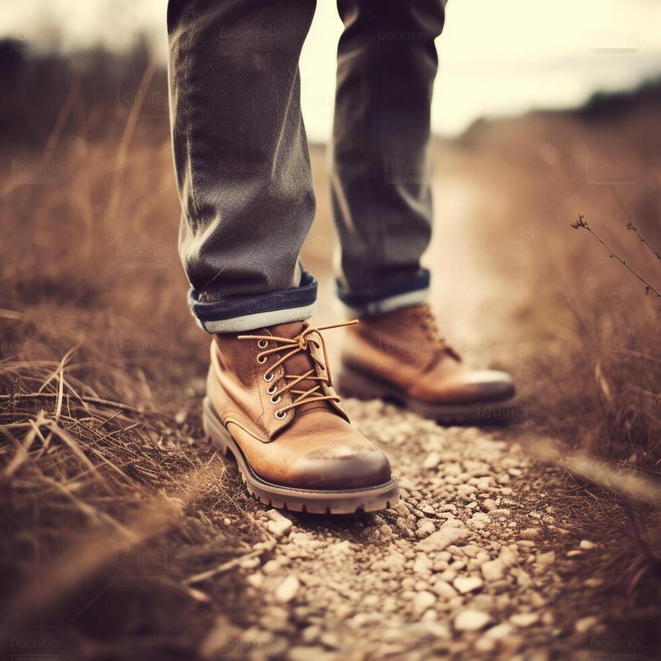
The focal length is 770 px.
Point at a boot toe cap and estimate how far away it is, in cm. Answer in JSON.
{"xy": [340, 469], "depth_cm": 81.4}
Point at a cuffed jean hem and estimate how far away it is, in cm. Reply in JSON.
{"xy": [255, 309], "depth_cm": 89.1}
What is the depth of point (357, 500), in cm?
81.1
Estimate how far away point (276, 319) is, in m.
0.903
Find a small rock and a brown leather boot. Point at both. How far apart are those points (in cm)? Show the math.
Small rock: pixel (442, 539), depth ≈ 83.1 cm
Brown leather boot: pixel (291, 424), depth ≈ 88.1 cm
Gap across the image ≈ 20.3 cm
Depth gap = 88.1 - 83.1 = 5.0 cm
Total distance = √(gap across the image² + depth gap²) = √(20.3² + 5.0²) = 20.9 cm
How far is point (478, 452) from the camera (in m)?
1.021
